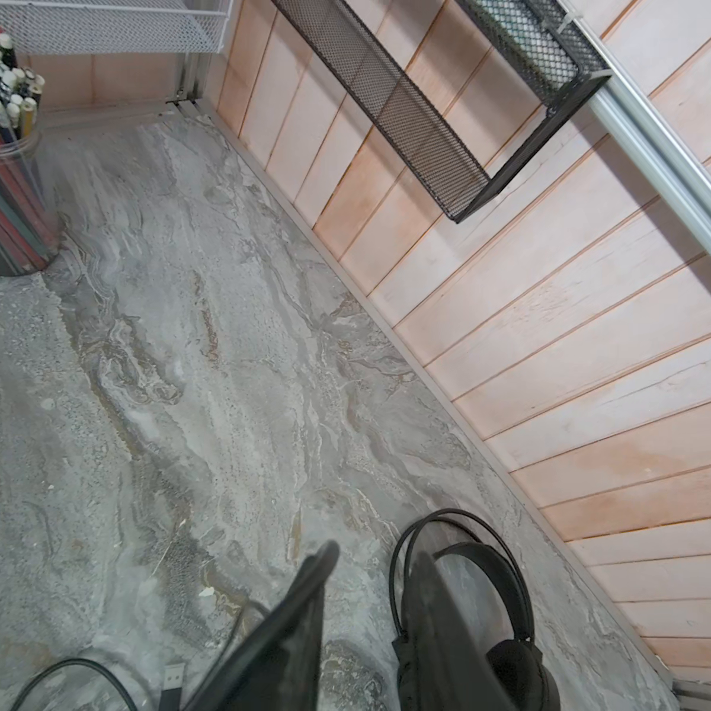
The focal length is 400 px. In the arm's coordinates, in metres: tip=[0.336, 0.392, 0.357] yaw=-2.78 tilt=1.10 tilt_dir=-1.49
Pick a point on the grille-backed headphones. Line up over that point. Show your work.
Grille-backed headphones: pixel (521, 665)
Spot straight below the gripper: (178, 607)
Offset right in the picture ~ 0.332 m
Offset up in the picture ~ -0.051 m
Picture right, in the arm's axes = (cos(yaw), sin(yaw)) = (cos(-2.78), sin(-2.78)) = (-0.935, -0.354)
Picture up, in the arm's axes = (-sin(yaw), cos(yaw)) = (0.354, -0.935)
Move = offset right * picture right + offset up * picture up = 0.332 * (-0.935, -0.354) + (-0.051) * (0.354, -0.935) = (-0.328, -0.070) m
Goal = tip + move = (0.336, 0.392) + (-0.328, -0.070) = (0.008, 0.322) m
Distance to move = sqrt((-0.328)**2 + (-0.070)**2) = 0.335 m
Lined up already (within 0.02 m)? 0.335 >= 0.02, so no
